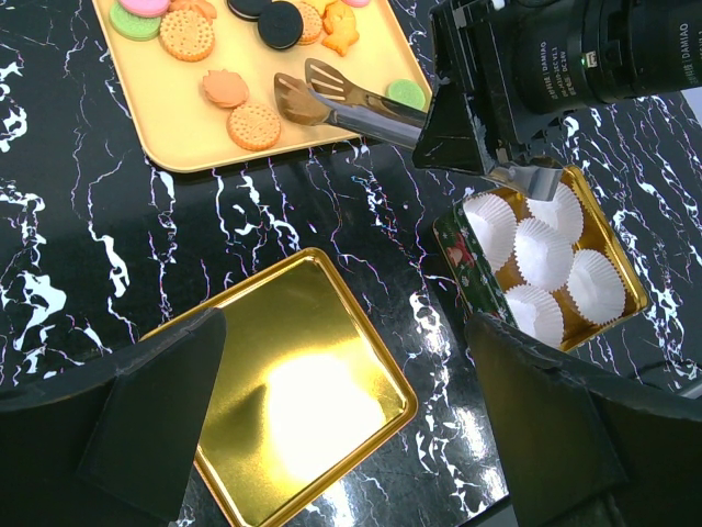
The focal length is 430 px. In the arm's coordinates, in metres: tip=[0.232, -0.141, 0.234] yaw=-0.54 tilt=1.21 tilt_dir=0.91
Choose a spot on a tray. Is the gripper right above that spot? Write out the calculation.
Tray: pixel (310, 394)
Going straight down, the gripper lands at: (267, 374)
Gap right in the image ≈ 0.038 m
Gap up in the image ≈ -0.016 m
Image right, in the arm's axes = (cos(yaw), sin(yaw)) = (cos(-0.54), sin(-0.54)) = (0.858, -0.514)
Image up, in the arm's axes = (-sin(yaw), cos(yaw)) = (0.514, 0.858)
Move = gap right * image right + gap up * image up = 0.038 * (0.858, -0.514) + (-0.016) * (0.514, 0.858) = (0.024, -0.033) m
Goal = tip + move = (0.232, -0.141) + (0.024, -0.033) = (0.256, -0.174) m
Distance to move = sqrt(0.024^2 + (-0.033)^2) = 0.041 m
Lined up (within 0.02 m)? 0.041 >= 0.02, so no
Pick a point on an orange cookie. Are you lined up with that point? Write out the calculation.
Orange cookie: pixel (187, 32)
Going straight down, the gripper lands at: (267, 374)
Gap right in the image ≈ -0.101 m
Gap up in the image ≈ 0.309 m
Image right, in the arm's axes = (cos(yaw), sin(yaw)) = (cos(-0.54), sin(-0.54)) = (0.858, -0.514)
Image up, in the arm's axes = (-sin(yaw), cos(yaw)) = (0.514, 0.858)
Move = gap right * image right + gap up * image up = -0.101 * (0.858, -0.514) + 0.309 * (0.514, 0.858) = (0.072, 0.317) m
Goal = tip + move = (0.232, -0.141) + (0.072, 0.317) = (0.304, 0.176) m
Distance to move = sqrt(0.072^2 + 0.317^2) = 0.325 m
Lined up (within 0.02 m)? 0.325 >= 0.02, so no
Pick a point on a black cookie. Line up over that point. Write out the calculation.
Black cookie: pixel (281, 19)
Going straight down, the gripper lands at: (267, 374)
Gap right in the image ≈ -0.016 m, ignoring height (the point only appears right of the landing spot because of the viewpoint)
Gap up in the image ≈ 0.347 m
Image right, in the arm's axes = (cos(yaw), sin(yaw)) = (cos(-0.54), sin(-0.54)) = (0.858, -0.514)
Image up, in the arm's axes = (-sin(yaw), cos(yaw)) = (0.514, 0.858)
Move = gap right * image right + gap up * image up = -0.016 * (0.858, -0.514) + 0.347 * (0.514, 0.858) = (0.165, 0.306) m
Goal = tip + move = (0.232, -0.141) + (0.165, 0.306) = (0.397, 0.165) m
Distance to move = sqrt(0.165^2 + 0.306^2) = 0.348 m
Lined up to begin with (within 0.02 m)? 0.348 >= 0.02, so no
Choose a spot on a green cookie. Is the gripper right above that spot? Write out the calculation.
Green cookie: pixel (137, 27)
Going straight down, the gripper lands at: (267, 374)
Gap right in the image ≈ -0.144 m
Gap up in the image ≈ 0.307 m
Image right, in the arm's axes = (cos(yaw), sin(yaw)) = (cos(-0.54), sin(-0.54)) = (0.858, -0.514)
Image up, in the arm's axes = (-sin(yaw), cos(yaw)) = (0.514, 0.858)
Move = gap right * image right + gap up * image up = -0.144 * (0.858, -0.514) + 0.307 * (0.514, 0.858) = (0.034, 0.337) m
Goal = tip + move = (0.232, -0.141) + (0.034, 0.337) = (0.266, 0.196) m
Distance to move = sqrt(0.034^2 + 0.337^2) = 0.339 m
Lined up (within 0.02 m)? 0.339 >= 0.02, so no
